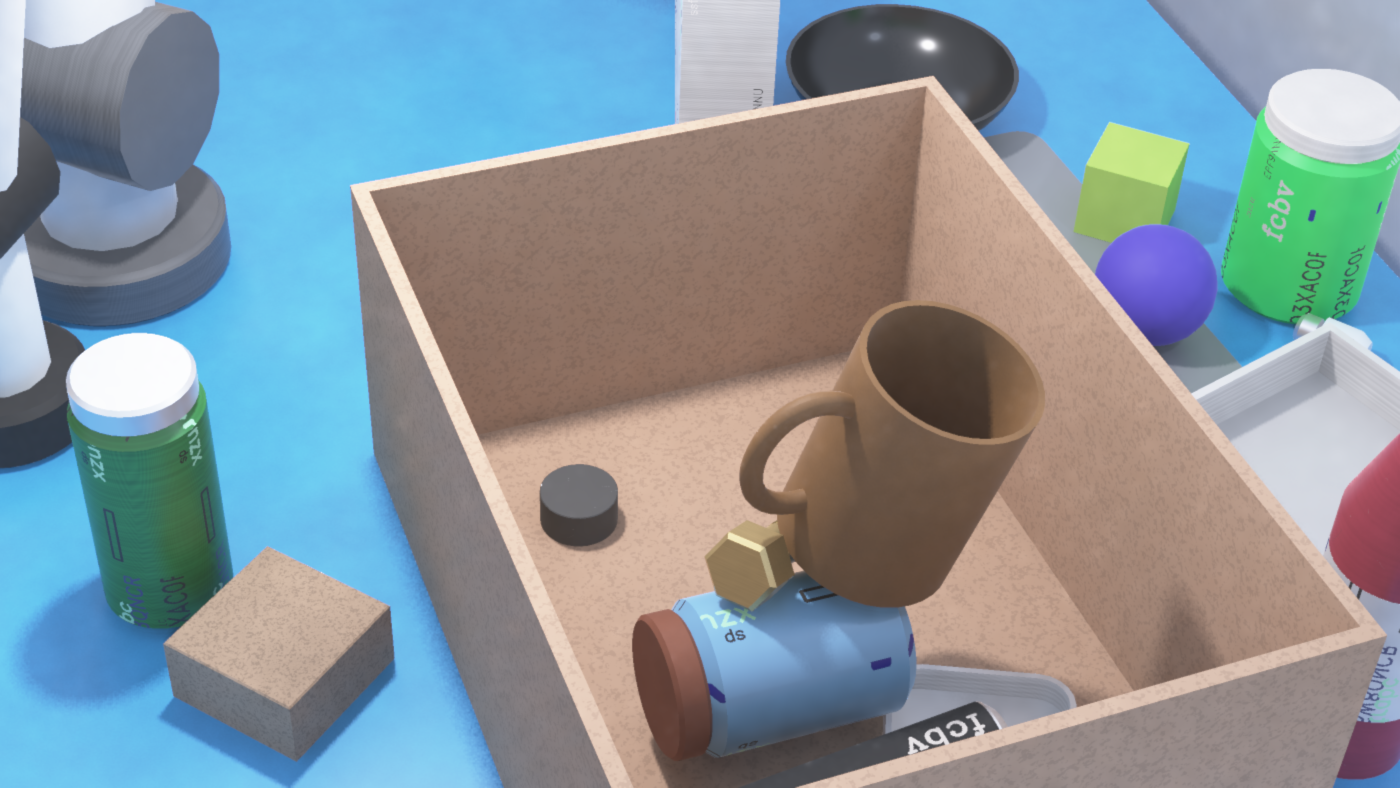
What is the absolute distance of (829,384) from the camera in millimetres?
1178

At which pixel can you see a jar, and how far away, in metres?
(1313, 195), 1.173 metres

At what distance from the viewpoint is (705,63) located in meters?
1.188

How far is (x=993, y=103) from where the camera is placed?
4.452 feet

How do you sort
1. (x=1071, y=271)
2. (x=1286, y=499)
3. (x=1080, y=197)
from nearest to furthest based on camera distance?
(x=1071, y=271)
(x=1286, y=499)
(x=1080, y=197)

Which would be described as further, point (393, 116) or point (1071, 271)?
point (393, 116)

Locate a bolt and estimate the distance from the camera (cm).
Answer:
(750, 564), 92.4 cm

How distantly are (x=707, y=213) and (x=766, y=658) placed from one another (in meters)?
0.266

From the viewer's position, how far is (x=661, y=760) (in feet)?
3.222

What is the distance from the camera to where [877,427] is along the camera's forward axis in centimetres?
87.6

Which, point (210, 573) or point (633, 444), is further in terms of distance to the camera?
point (633, 444)

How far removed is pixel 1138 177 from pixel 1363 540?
38.9 centimetres

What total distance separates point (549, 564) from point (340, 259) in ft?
0.902

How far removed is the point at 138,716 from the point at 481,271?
0.869 feet

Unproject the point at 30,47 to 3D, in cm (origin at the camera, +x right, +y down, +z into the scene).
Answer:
(-34.2, -17.7, 111.9)

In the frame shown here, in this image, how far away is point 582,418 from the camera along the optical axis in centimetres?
115.1

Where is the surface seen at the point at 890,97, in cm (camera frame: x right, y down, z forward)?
(9.5, -14.8, 109.3)

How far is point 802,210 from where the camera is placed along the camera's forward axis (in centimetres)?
112.0

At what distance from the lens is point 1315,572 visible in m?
0.852
